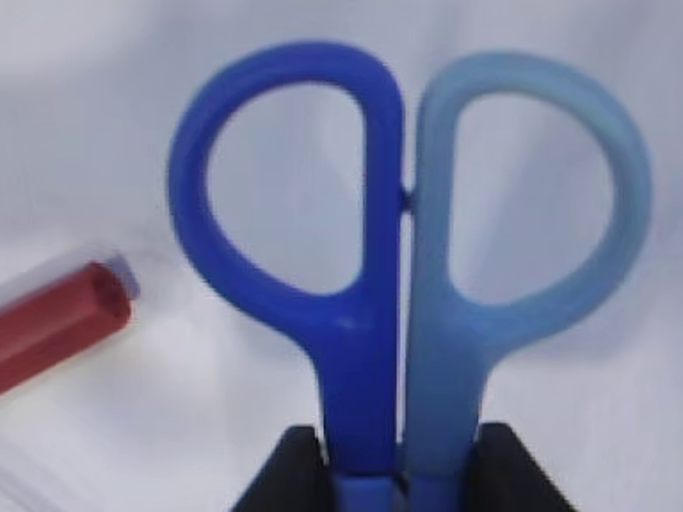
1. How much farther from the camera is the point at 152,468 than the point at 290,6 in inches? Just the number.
1.0
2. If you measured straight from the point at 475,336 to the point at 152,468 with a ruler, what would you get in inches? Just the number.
3.3
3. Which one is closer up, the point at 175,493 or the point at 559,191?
point at 559,191
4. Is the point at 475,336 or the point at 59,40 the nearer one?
point at 475,336
